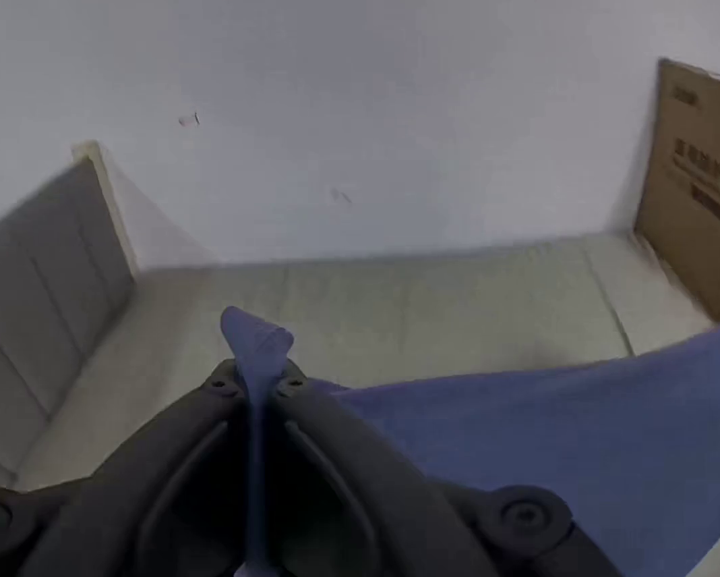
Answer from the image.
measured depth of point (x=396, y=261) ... 38.0 inches.
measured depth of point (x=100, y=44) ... 22.8 inches.
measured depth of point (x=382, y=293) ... 34.2 inches.
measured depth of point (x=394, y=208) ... 36.4 inches.
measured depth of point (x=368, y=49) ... 27.1 inches.
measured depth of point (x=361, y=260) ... 38.2 inches.
